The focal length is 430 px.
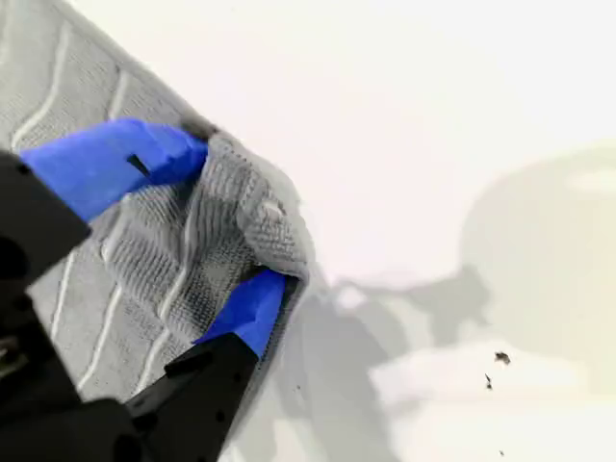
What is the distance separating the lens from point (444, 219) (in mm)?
115

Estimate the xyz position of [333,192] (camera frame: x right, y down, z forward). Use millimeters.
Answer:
(6, -11, 124)

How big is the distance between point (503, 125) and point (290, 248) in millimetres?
64

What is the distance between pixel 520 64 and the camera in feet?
0.30

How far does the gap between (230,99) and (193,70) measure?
0.53 inches

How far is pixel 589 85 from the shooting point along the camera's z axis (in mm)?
87

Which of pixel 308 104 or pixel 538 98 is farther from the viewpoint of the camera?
pixel 308 104

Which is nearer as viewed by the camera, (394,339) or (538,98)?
(538,98)

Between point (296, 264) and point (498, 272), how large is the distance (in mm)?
55

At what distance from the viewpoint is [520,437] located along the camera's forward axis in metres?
0.12

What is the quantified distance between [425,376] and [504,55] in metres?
0.09

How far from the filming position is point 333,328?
142 mm

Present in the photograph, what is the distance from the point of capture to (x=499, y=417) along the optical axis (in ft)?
0.41

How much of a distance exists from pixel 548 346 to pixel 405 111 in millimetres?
71

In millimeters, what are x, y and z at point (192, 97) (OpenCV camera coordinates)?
(-35, -39, 129)

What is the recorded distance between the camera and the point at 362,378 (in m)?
0.14

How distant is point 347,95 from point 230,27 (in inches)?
1.43

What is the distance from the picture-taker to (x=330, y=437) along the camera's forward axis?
0.519 feet

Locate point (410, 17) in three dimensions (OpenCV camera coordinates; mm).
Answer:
(22, -48, 98)

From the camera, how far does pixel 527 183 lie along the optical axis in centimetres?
10.2
